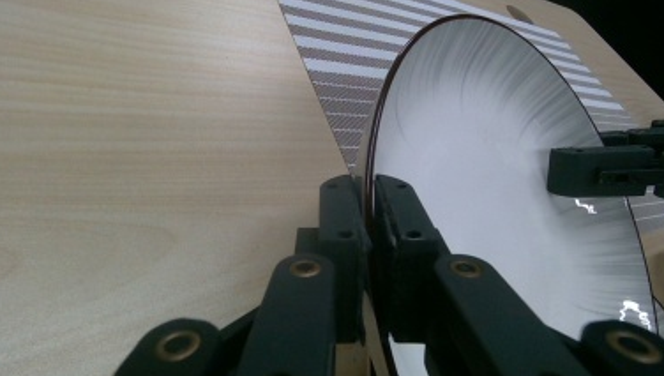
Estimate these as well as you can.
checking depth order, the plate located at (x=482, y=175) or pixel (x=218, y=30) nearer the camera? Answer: plate located at (x=482, y=175)
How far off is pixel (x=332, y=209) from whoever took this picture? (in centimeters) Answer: 9.1
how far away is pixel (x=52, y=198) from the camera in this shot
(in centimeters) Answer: 13.9
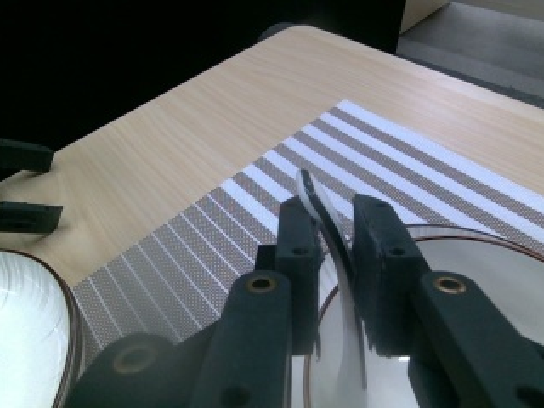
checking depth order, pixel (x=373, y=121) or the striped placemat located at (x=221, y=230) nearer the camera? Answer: striped placemat located at (x=221, y=230)
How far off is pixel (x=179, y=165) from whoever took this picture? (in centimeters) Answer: 33.0
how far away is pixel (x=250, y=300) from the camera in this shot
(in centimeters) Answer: 6.6
